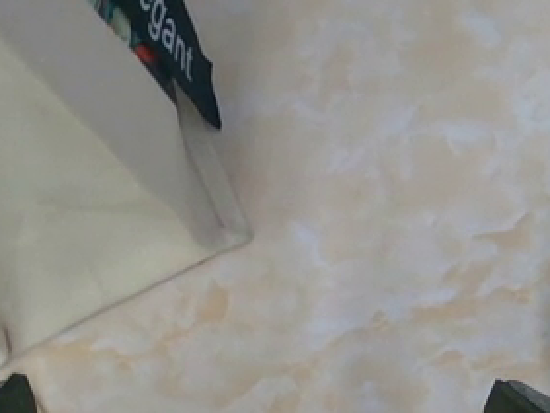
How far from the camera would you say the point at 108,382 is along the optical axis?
357 millimetres

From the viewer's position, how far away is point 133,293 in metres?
0.369

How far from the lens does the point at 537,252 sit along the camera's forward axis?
33.8 centimetres

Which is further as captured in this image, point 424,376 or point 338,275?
point 338,275

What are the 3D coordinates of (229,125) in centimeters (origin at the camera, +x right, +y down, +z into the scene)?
(-2.3, -4.0, 39.5)

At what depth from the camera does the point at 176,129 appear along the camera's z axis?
0.344 meters

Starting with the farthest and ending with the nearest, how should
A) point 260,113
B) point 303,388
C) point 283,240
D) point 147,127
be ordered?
1. point 260,113
2. point 283,240
3. point 303,388
4. point 147,127

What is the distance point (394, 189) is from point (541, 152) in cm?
6.9

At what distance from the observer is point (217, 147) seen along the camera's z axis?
15.42 inches

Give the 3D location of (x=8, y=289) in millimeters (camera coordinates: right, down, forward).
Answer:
(-126, 40, 361)

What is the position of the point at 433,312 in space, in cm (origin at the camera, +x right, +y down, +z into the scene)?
(7.1, 4.8, 33.8)

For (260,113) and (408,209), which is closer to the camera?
(408,209)

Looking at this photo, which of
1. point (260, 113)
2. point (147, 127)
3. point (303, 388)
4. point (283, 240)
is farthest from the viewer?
point (260, 113)

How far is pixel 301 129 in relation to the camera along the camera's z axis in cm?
38.6

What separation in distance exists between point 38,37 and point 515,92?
22.7cm

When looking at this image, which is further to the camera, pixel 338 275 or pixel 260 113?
pixel 260 113

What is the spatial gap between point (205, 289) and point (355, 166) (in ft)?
0.305

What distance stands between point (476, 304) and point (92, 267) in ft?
0.591

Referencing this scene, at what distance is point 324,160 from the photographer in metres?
0.377

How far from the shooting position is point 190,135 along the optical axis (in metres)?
0.382

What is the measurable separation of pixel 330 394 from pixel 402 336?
4.1 centimetres

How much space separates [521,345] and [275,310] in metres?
0.111

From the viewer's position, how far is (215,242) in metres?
0.366
